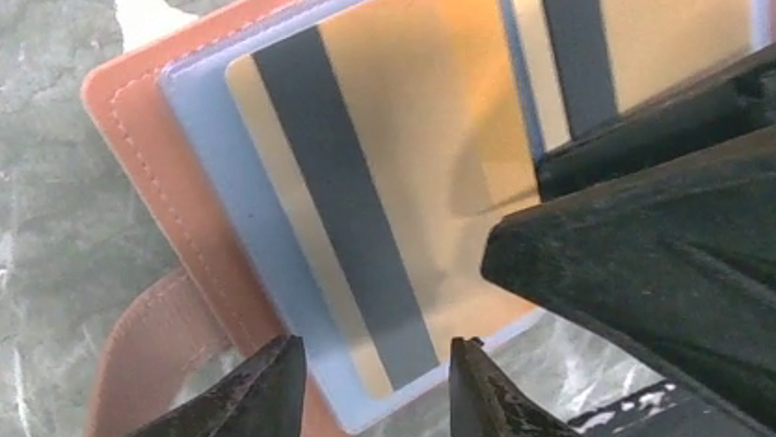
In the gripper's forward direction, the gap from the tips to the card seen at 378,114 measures 3 centimeters.
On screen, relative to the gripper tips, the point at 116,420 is lower.
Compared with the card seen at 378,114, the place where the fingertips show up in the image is lower.
